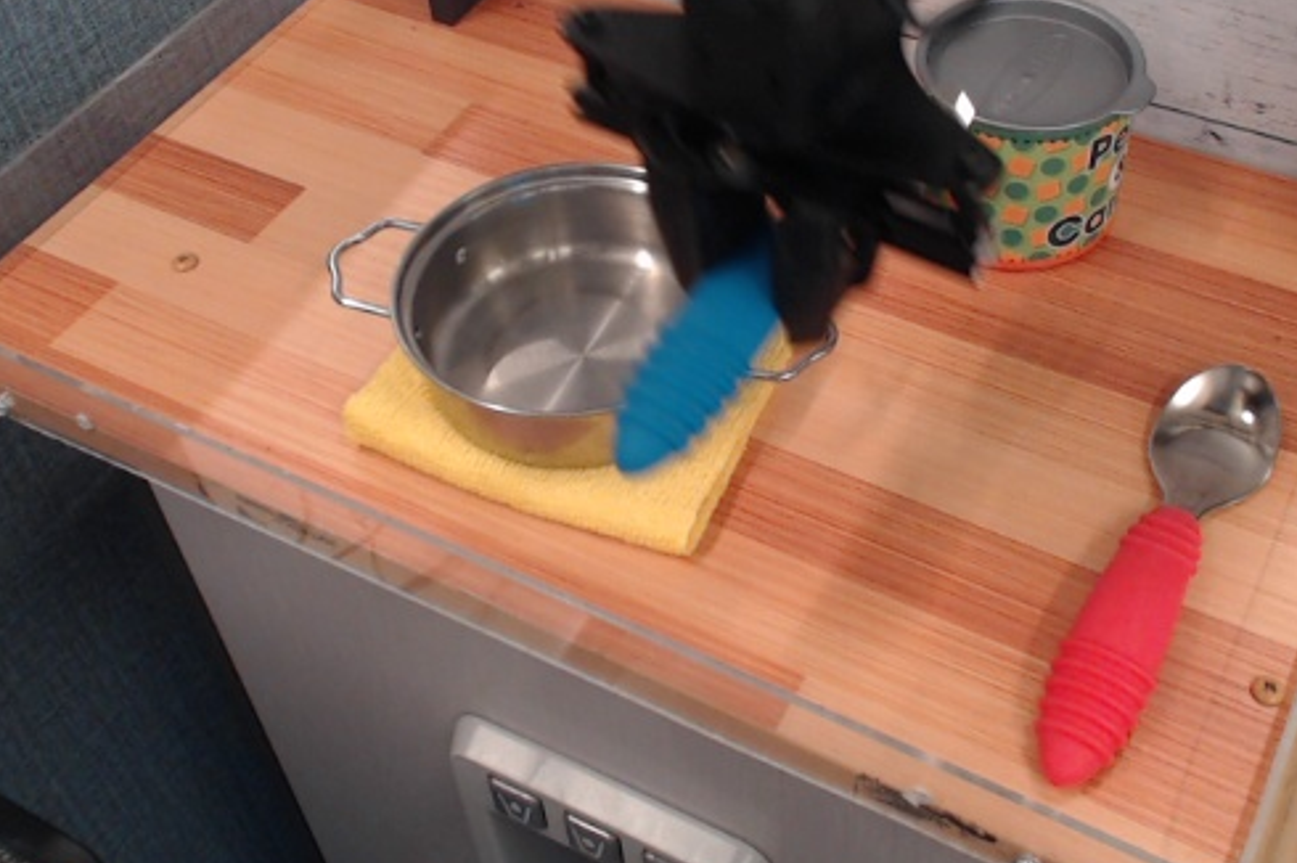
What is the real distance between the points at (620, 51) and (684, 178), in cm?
3.0
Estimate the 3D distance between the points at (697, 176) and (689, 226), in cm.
1.6
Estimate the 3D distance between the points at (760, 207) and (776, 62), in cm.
8.0
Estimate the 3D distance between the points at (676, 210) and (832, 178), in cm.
4.1
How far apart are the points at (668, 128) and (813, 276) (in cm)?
4.5
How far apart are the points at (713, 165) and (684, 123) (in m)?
0.011
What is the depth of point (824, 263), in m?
0.339
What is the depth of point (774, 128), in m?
0.322
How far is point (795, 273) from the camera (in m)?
0.348
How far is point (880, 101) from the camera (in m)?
0.330
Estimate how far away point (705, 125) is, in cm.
34.8
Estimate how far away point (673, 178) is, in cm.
34.7
